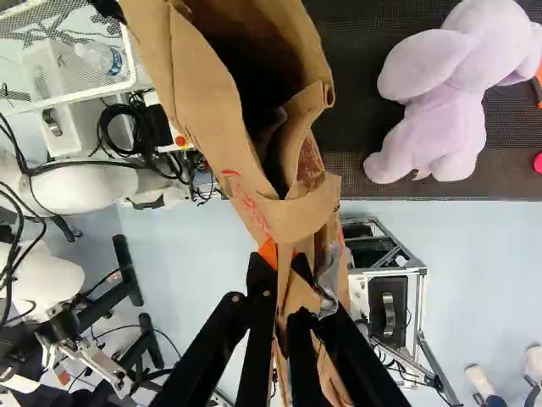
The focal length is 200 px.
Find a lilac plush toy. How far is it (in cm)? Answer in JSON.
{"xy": [439, 72], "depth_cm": 27.3}
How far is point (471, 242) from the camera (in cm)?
105.4
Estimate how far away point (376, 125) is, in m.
0.442
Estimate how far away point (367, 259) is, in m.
0.833
